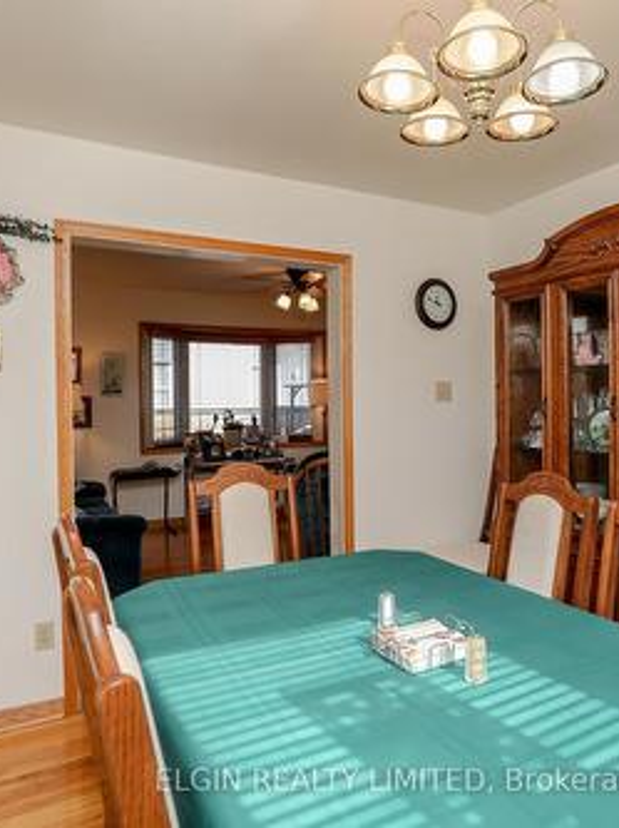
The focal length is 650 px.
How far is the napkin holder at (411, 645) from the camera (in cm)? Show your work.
Edge pixels: (373, 649), (464, 635)
True size ≈ 20.4 cm
Size in the image = √((464 - 373)² + (649 - 635)²) = 92 px
Depth = focal length × true size / size in the image = 650 × 20.4 / 92 = 144.1 cm
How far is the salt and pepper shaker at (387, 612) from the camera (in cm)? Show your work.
Edge pixels: (386, 590), (386, 628)
True size ≈ 9.2 cm
Size in the image = 628 - 590 = 38 px
Depth = focal length × true size / size in the image = 650 × 9.2 / 38 = 157.4 cm
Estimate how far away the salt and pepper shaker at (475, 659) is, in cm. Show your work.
Edge pixels: (476, 634), (475, 685)
True size ≈ 10.2 cm
Size in the image = √((476 - 475)² + (685 - 634)²) = 51 px
Depth = focal length × true size / size in the image = 650 × 10.2 / 51 = 130.0 cm
